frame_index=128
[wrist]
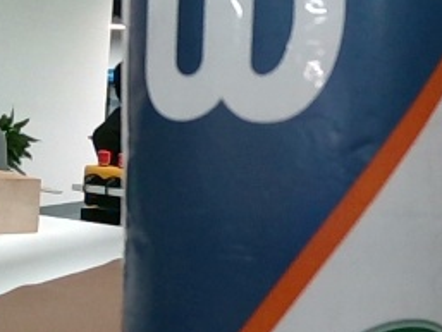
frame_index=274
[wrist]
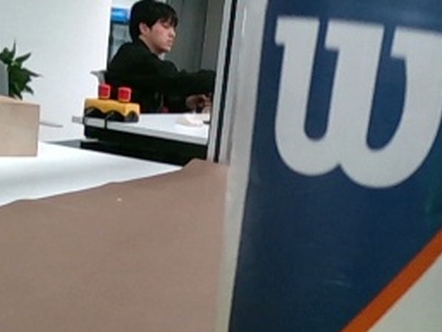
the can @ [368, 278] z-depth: 5.0in
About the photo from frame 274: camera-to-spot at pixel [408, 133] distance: 4.8in
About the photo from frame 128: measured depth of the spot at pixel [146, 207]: 4.3in
